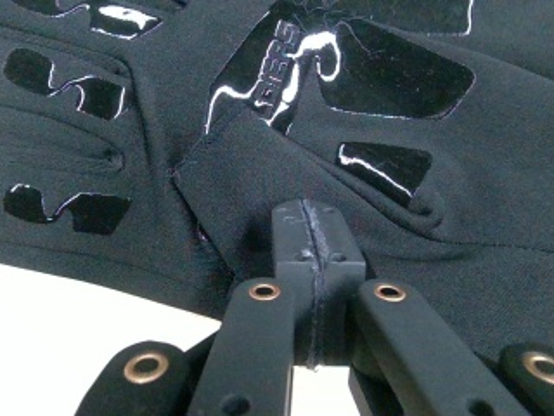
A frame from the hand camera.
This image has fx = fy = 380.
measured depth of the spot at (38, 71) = 9.8 centimeters
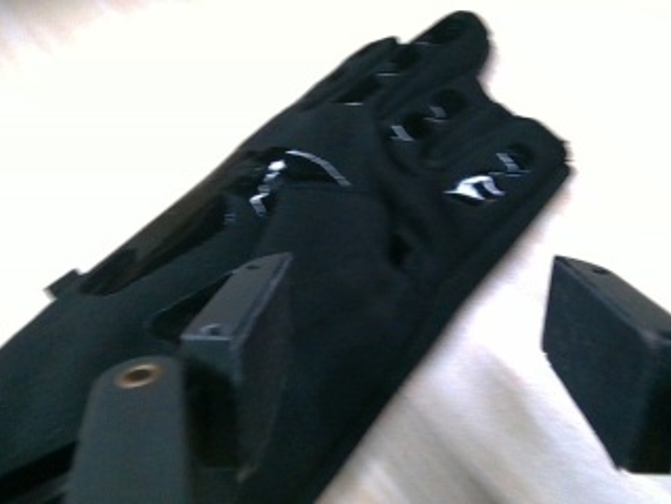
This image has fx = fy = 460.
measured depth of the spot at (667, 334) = 6.3 centimeters
